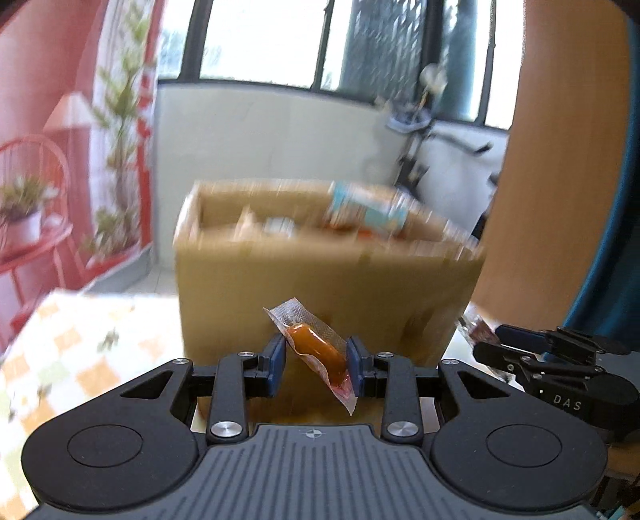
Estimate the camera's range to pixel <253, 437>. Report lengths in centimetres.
5.7
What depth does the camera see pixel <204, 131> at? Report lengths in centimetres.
132.0
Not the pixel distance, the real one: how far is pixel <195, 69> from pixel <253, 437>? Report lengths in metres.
1.766
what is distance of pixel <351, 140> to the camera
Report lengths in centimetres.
158.0
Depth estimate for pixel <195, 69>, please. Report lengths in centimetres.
125.3
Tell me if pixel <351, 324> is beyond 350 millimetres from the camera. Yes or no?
no
